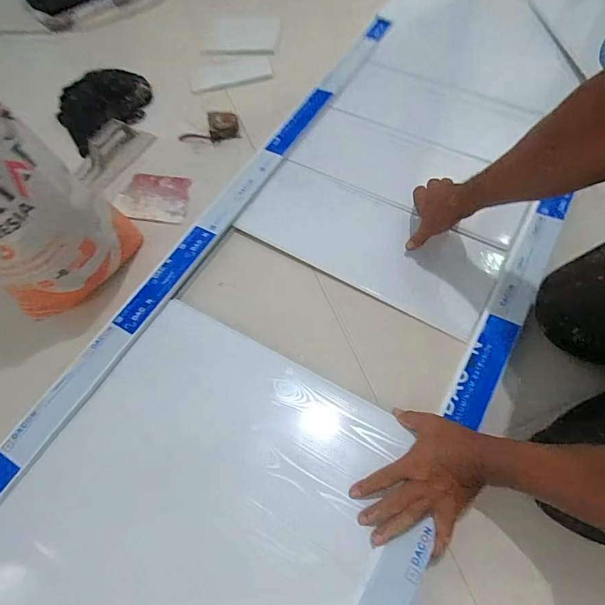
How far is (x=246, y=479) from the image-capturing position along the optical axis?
556mm

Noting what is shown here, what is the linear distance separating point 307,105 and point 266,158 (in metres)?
0.18

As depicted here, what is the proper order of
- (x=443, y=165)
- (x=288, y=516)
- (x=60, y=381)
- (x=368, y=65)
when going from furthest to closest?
(x=368, y=65) → (x=443, y=165) → (x=60, y=381) → (x=288, y=516)

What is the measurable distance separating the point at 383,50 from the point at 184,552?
117.2cm

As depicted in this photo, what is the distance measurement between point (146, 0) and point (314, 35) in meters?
0.59

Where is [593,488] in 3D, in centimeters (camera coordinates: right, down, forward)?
(28.5, 18.3, 38.3)

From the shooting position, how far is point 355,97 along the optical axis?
96.7 centimetres

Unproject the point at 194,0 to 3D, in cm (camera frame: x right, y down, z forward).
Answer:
(-34.3, -95.8, 126.6)

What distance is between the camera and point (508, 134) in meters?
0.93

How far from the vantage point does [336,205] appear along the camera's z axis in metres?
0.84

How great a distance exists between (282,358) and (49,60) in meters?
1.26

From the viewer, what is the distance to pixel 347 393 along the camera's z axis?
2.012 feet

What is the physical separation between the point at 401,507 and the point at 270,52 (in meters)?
1.16

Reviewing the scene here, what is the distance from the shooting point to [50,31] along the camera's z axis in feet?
3.92

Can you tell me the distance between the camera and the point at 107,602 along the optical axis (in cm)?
49.1

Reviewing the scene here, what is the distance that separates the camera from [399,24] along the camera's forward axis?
107.6 cm

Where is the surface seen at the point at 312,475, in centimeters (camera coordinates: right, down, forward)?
(1.4, 24.5, 55.6)

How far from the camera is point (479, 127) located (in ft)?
3.10

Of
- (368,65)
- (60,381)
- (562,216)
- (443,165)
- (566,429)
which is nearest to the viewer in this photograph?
(566,429)

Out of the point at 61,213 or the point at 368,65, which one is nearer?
the point at 61,213

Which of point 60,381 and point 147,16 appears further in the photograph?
point 147,16

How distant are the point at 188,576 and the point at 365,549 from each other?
228 mm

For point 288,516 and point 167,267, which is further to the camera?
point 167,267
